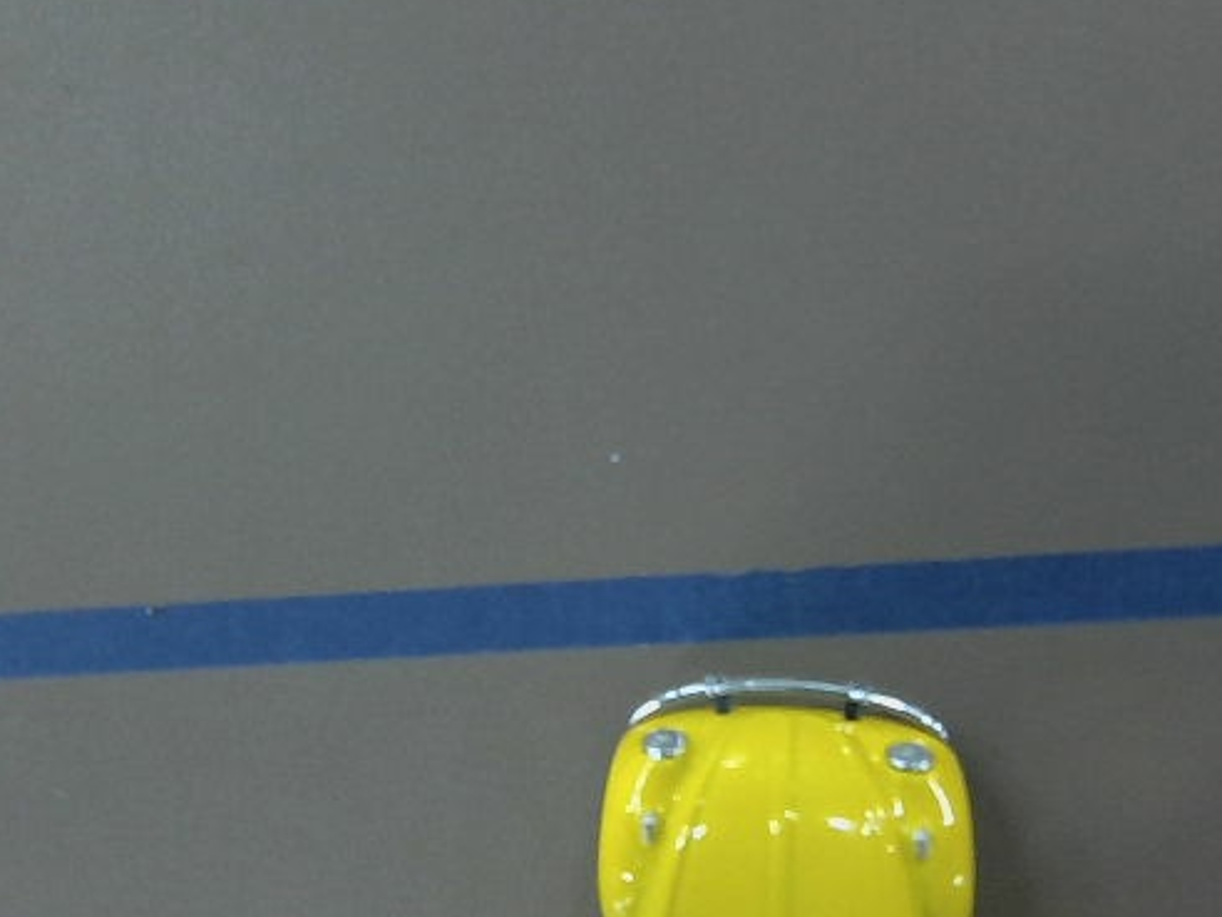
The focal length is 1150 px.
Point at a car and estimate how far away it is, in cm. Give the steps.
Location: (783, 818)
Edge pixels: (600, 905), (972, 893)
Size in pixels = √((972 − 600)² + (905 − 893)²) = 372 px
Physical size ≈ 5.3 cm
Distance from the camera = focal length × physical size ÷ size in pixels = 1150 × 5.3 ÷ 372 = 16.4 cm
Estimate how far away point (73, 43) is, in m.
0.200
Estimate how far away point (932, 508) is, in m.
0.181
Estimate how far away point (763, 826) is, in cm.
16.1
